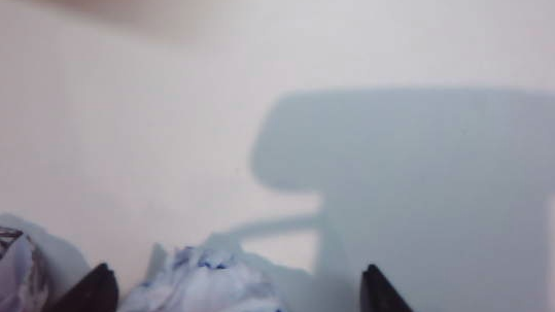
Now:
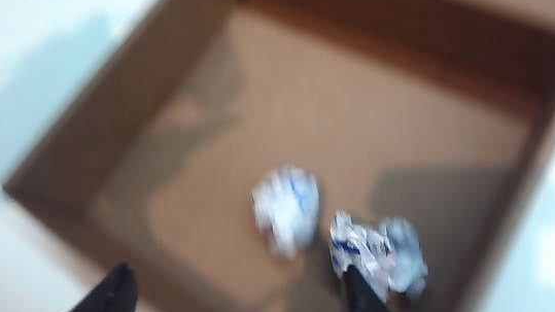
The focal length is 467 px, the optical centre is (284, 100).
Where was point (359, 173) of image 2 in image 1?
out of view
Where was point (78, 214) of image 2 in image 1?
out of view
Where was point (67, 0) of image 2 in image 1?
out of view
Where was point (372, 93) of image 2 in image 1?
out of view
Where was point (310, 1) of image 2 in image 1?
out of view
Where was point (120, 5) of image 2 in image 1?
out of view
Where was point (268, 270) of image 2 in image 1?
out of view
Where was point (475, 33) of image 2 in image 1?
out of view
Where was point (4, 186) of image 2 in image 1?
out of view
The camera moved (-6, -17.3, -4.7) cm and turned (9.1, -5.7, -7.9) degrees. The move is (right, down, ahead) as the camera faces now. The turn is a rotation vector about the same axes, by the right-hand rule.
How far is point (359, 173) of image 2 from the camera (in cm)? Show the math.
Match in image 1: out of view, so can't triangulate
Depth by eye ≈ 24.8 cm
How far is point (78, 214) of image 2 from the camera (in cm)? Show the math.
Match in image 1: out of view, so can't triangulate
Depth by eye ≈ 26.8 cm
